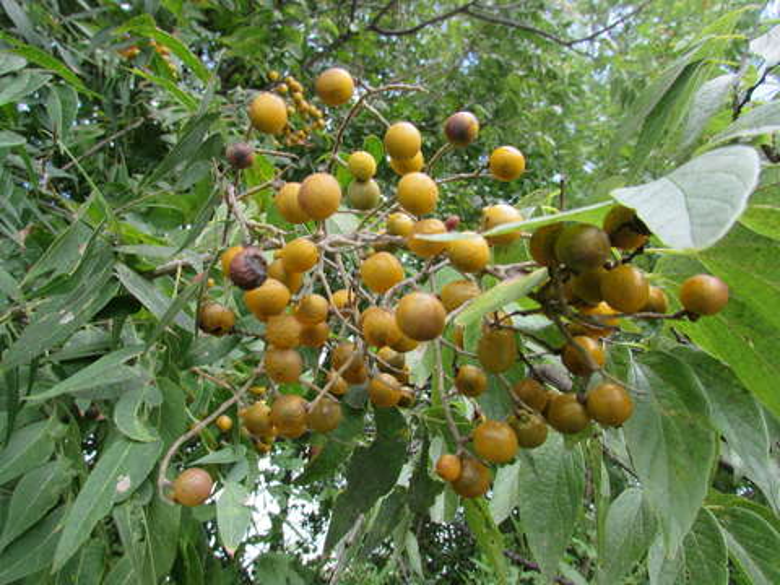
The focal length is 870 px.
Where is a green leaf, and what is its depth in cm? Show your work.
Location: (670, 441)
Endpoints: (658, 351), (681, 541)
Apparent span = sqrt((681 - 658)**2 + (541 - 351)**2) = 191 px
True span ~ 5.3 cm
Depth = focal length * true span / apparent span = 870 * 5.3 / 191 = 24.1 cm
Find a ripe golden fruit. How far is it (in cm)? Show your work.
Location: (582, 247)
Endpoints: (556, 244), (610, 251)
Apparent span = sqrt((610 - 556)**2 + (251 - 244)**2) = 54 px
True span ~ 1.4 cm
Depth = focal length * true span / apparent span = 870 * 1.4 / 54 = 22.6 cm
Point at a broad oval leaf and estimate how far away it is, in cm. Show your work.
Location: (696, 197)
Endpoints: (644, 221), (759, 168)
Apparent span = sqrt((759 - 644)**2 + (221 - 168)**2) = 127 px
True span ~ 2.7 cm
Depth = focal length * true span / apparent span = 870 * 2.7 / 127 = 18.5 cm
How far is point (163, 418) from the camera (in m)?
0.327
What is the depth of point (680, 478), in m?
0.234
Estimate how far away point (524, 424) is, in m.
0.276
